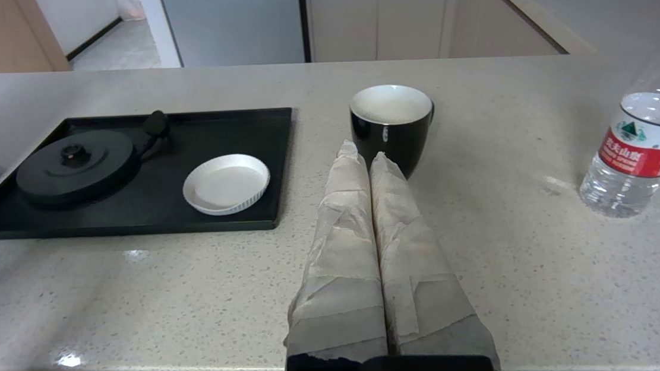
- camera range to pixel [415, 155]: 16.4 inches
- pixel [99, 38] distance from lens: 148.1 inches
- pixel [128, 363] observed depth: 12.2 inches
